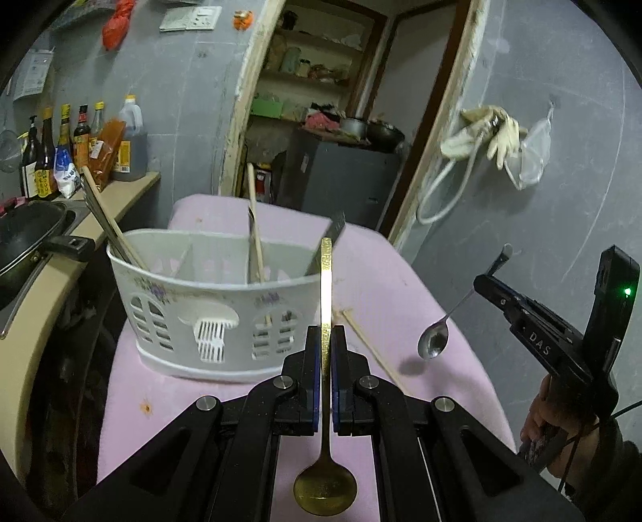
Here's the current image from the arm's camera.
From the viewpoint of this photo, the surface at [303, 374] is 8.4cm away.
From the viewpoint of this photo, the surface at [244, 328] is 17.6cm away.
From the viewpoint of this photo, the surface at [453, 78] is 63.0cm away.
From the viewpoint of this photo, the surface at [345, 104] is 169.4cm away.
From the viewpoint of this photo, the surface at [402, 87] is 117.1cm away.
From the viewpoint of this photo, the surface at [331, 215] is 129.6cm away.
